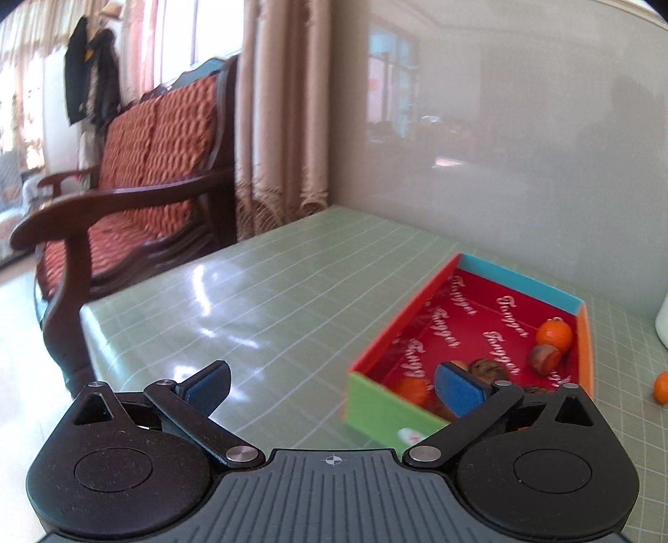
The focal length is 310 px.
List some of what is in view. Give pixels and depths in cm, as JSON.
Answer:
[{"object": "counter", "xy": [272, 301], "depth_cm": 34.9}]

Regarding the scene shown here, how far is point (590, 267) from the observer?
0.411 meters

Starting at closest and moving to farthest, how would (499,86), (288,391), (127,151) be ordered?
(288,391) < (499,86) < (127,151)

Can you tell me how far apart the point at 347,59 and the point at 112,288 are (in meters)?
0.732

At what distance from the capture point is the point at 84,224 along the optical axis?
1.514ft

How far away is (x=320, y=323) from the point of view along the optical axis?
12.55 inches

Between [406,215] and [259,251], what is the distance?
326 millimetres

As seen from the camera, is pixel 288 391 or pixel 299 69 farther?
pixel 299 69

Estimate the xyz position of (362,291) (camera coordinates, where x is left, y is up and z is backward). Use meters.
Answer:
(-0.035, -0.004, -0.375)

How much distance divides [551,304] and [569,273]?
9.25 inches

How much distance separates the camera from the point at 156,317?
1.004 feet

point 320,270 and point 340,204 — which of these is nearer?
point 320,270

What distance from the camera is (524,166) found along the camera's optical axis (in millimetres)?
437

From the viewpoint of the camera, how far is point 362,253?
18.35 inches

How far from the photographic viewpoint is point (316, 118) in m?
0.590

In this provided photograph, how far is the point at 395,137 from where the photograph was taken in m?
0.568

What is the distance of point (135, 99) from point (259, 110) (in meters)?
1.356

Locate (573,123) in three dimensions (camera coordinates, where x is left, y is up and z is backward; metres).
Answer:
(-0.398, 0.274, -0.345)
